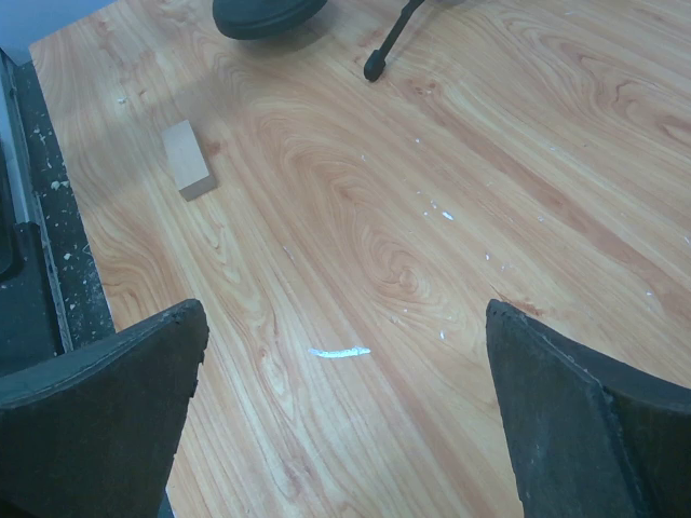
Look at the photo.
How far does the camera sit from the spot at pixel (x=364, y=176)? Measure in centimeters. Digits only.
32
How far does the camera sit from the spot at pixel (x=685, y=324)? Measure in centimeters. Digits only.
22
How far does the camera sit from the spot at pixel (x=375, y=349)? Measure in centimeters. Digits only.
25
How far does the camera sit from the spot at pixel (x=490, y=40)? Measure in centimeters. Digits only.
37
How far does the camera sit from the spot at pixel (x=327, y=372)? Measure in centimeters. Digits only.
25
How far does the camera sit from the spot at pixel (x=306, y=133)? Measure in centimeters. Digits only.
36
